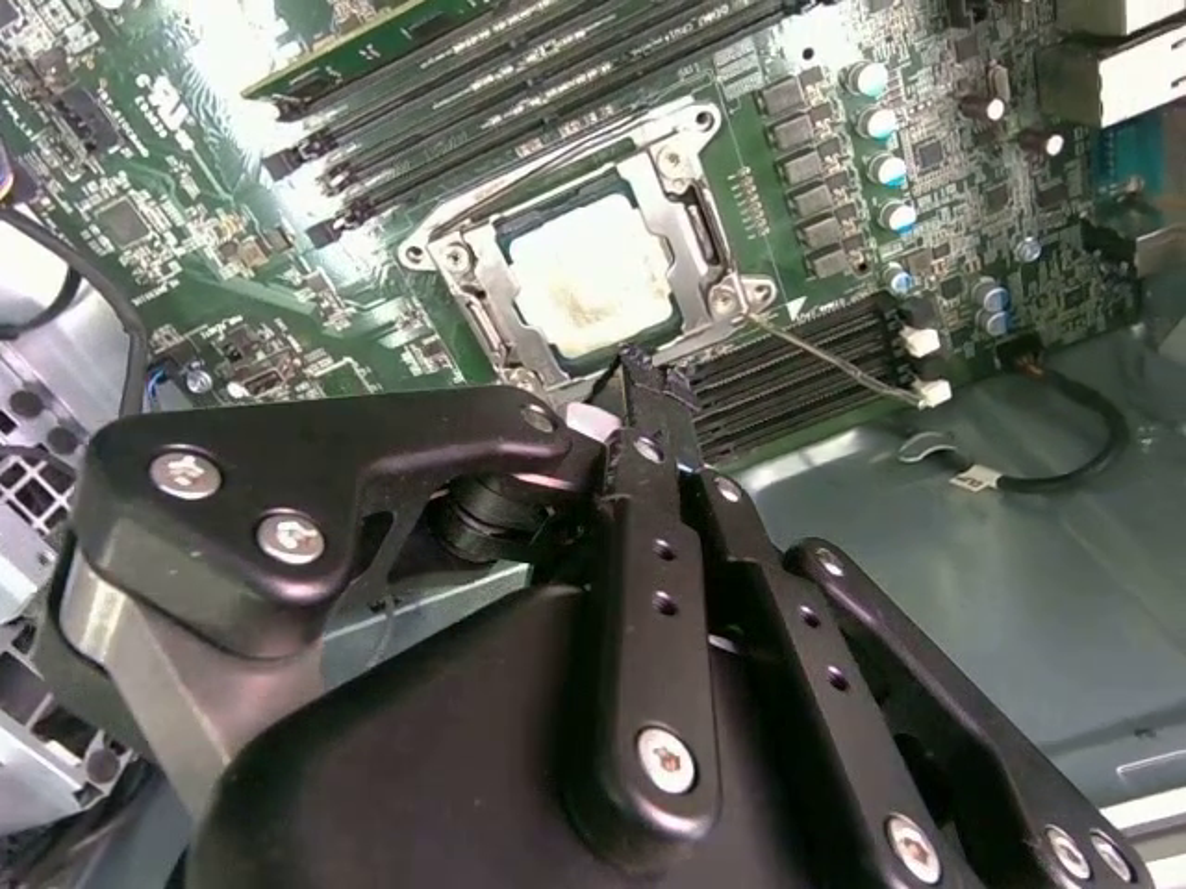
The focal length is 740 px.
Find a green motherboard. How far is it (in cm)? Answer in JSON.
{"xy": [256, 158], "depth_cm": 20.8}
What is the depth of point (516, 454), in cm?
10.4
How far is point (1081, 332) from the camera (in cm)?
24.5
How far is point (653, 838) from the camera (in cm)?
5.7
